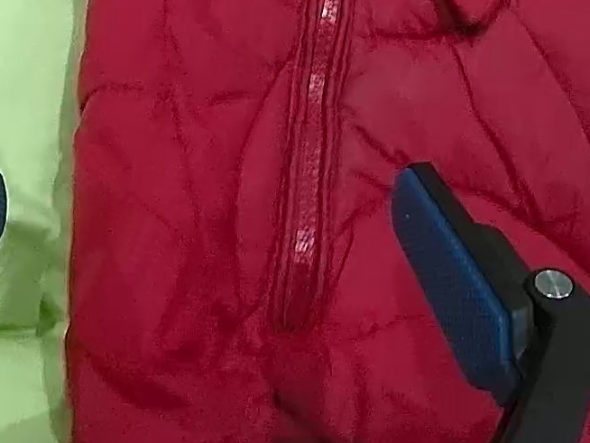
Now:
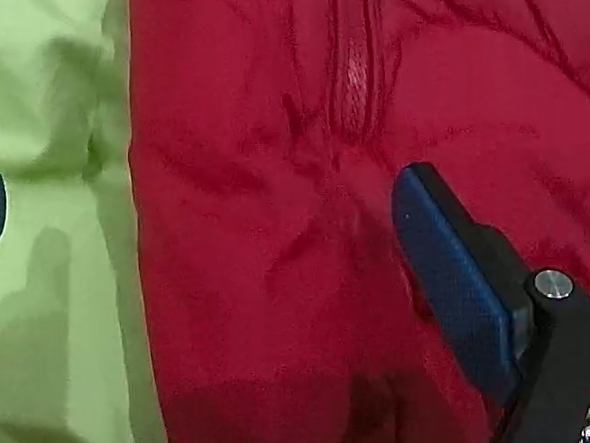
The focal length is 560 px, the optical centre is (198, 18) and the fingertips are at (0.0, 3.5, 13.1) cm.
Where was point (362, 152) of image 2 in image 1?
[299, 344]
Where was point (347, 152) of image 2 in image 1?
[283, 346]
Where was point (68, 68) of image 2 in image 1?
[15, 243]
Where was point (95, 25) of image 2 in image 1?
[44, 198]
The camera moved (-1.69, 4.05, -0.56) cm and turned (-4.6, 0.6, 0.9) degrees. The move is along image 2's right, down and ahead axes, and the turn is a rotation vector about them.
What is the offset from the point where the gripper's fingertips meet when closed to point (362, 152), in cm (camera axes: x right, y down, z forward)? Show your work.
In image 1: (299, 344)
Lens distortion: too large to triangulate
Depth by eye ~ 14.4 cm
Right of the camera ~ 4.4 cm
Down from the camera ~ 3.6 cm
From the fingertips = (right, down, depth) - fingertips = (4.4, 3.6, 14.4) - (0.0, 3.5, 13.1) = (4.4, 0.1, 1.3) cm
Between the fingers? maybe
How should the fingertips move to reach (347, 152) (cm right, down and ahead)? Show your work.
In image 1: (283, 346)
Lens distortion: too large to triangulate
Depth by eye ~ 14.3 cm
Right of the camera ~ 4.0 cm
Down from the camera ~ 3.6 cm
From the fingertips = (right, down, depth) - fingertips = (4.0, 3.6, 14.3) - (0.0, 3.5, 13.1) = (4.0, 0.1, 1.2) cm
Between the fingers? maybe
